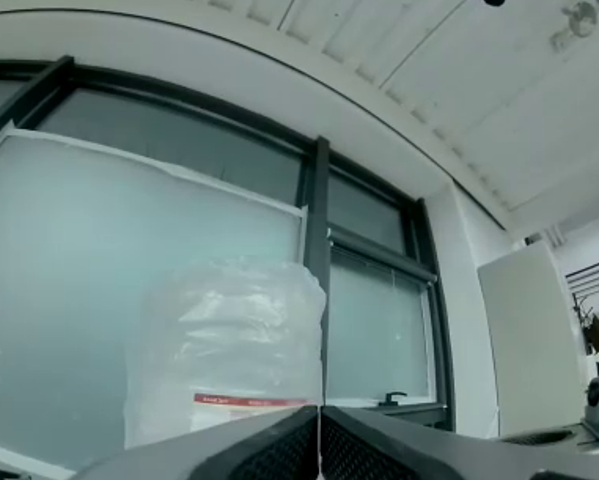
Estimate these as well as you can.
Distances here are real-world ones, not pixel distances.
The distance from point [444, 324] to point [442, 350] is 0.15 meters.
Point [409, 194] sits 1.74 meters from the camera.
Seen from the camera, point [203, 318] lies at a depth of 0.21 meters.
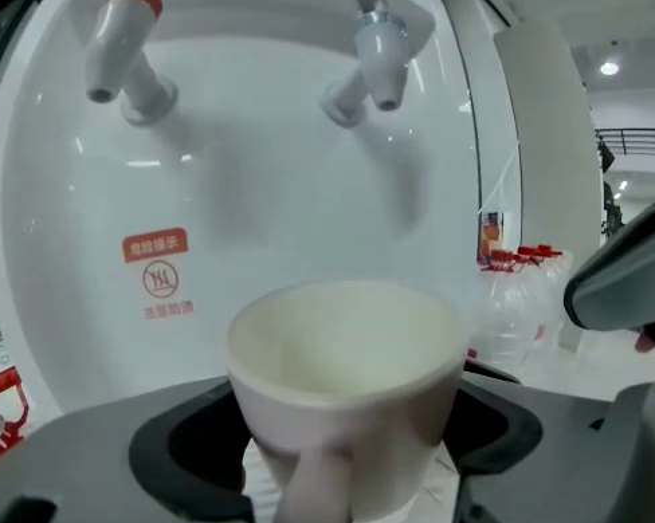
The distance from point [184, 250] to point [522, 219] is 1.34 meters.
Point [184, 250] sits 0.30 meters from the camera.
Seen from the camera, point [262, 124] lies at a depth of 0.31 meters.
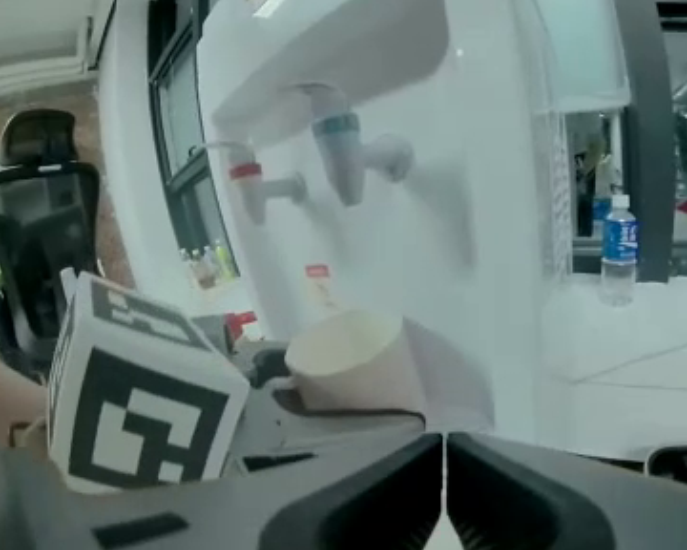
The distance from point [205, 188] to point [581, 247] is 1.96 meters.
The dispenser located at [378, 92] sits 0.17 meters from the camera.
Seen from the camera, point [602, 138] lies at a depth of 0.51 meters.
